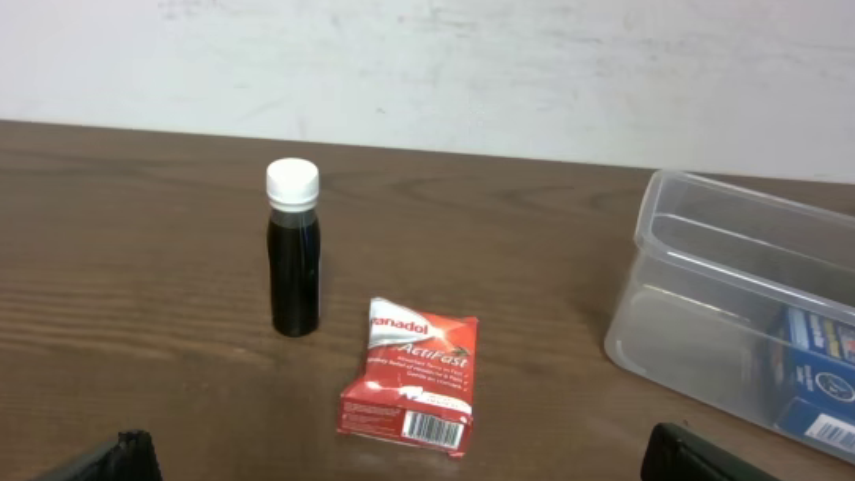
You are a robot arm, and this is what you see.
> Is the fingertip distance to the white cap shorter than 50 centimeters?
yes
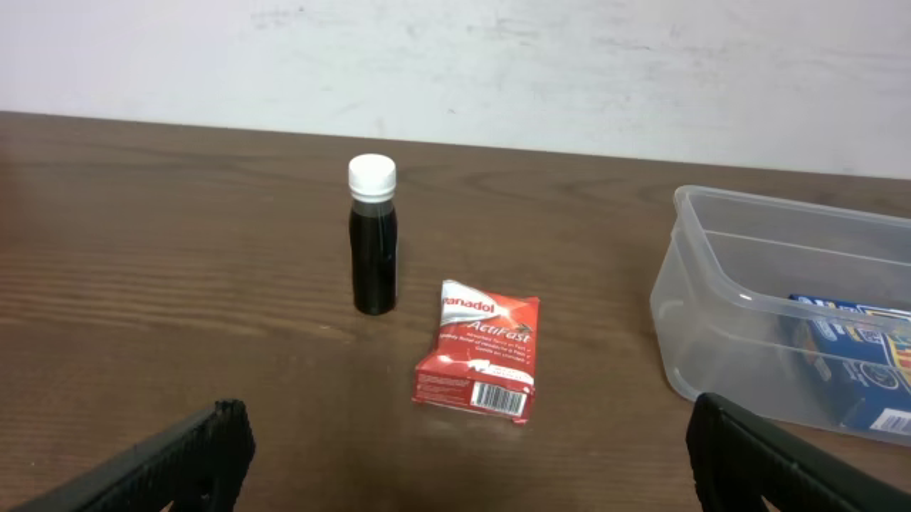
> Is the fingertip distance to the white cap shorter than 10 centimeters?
no
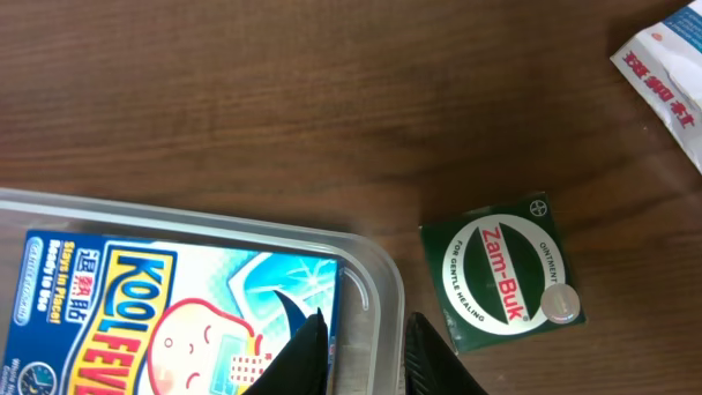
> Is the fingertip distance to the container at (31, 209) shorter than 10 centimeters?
no
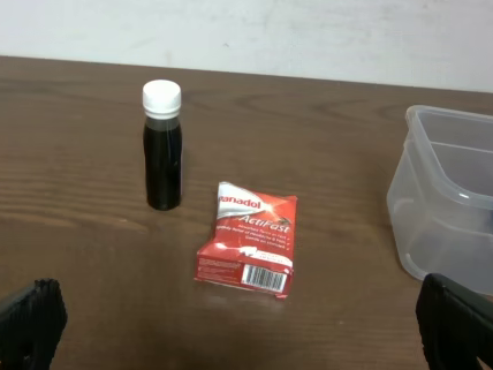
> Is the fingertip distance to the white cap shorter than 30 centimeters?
yes
